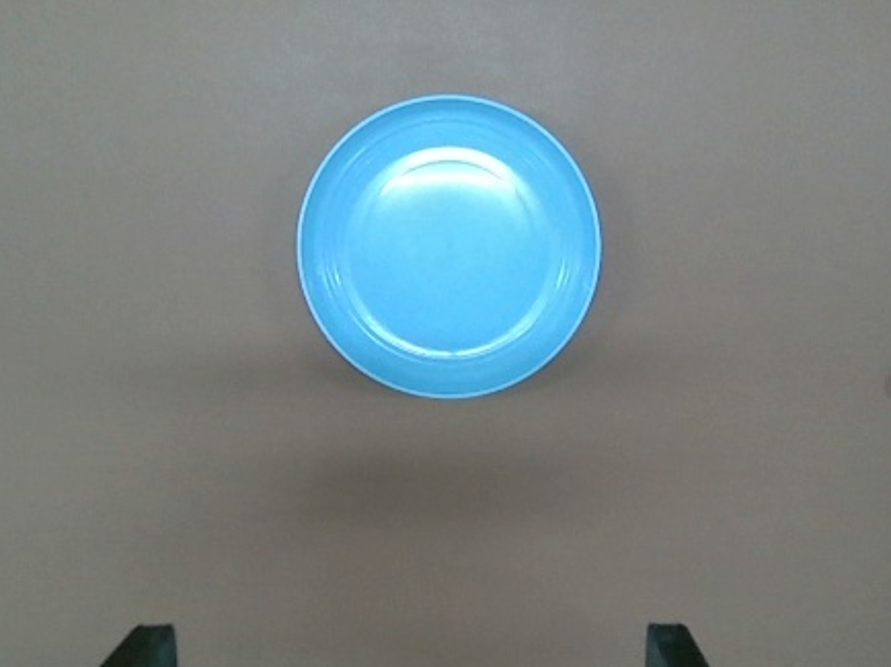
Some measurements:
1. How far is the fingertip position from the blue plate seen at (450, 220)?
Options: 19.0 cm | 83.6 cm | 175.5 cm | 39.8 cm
39.8 cm
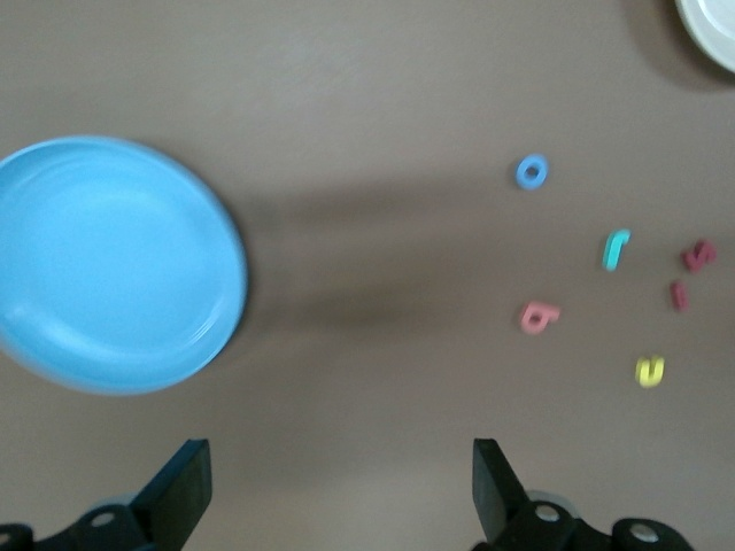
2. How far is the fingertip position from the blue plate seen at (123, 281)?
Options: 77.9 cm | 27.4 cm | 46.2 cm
27.4 cm
